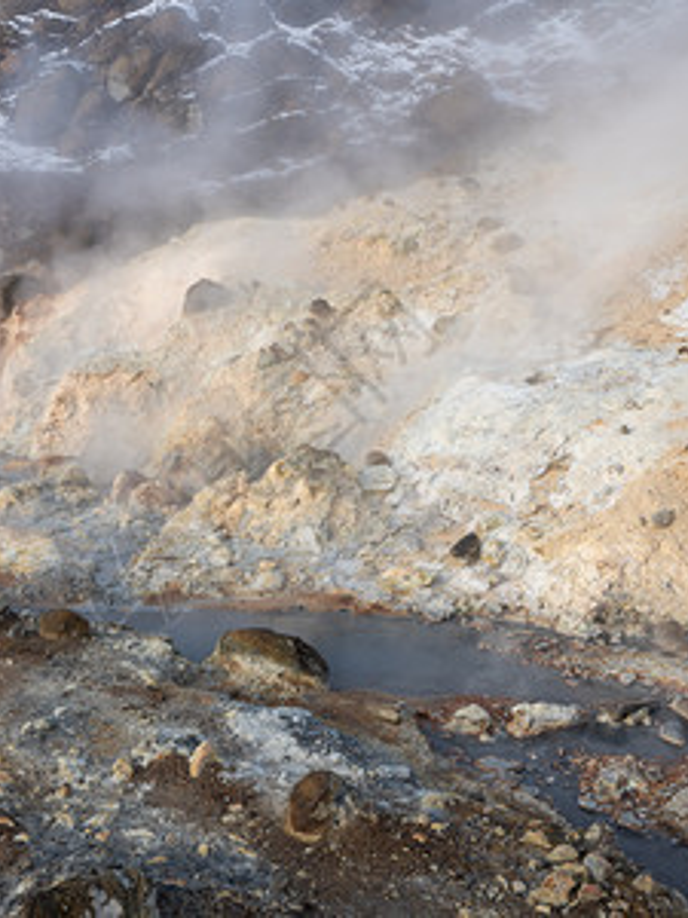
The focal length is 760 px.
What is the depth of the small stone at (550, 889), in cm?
463.7
